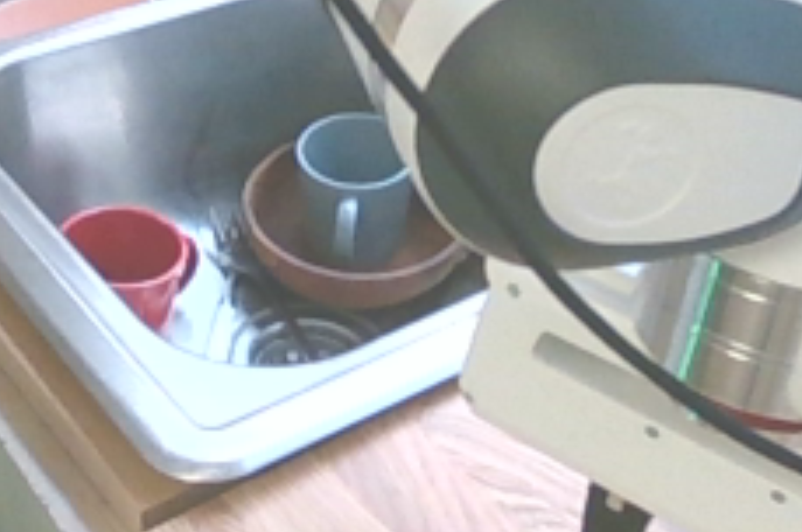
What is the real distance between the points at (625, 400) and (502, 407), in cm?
5.3
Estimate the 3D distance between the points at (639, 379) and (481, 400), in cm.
6.8
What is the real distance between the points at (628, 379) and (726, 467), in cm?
4.1
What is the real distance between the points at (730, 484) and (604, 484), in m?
0.06
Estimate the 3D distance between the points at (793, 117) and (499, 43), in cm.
7.3
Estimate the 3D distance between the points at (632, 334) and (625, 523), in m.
0.08
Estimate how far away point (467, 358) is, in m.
0.51
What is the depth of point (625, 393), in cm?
46.8
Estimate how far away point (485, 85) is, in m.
0.33
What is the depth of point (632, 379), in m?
0.46
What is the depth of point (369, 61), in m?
0.38
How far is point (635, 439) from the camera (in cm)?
46.9
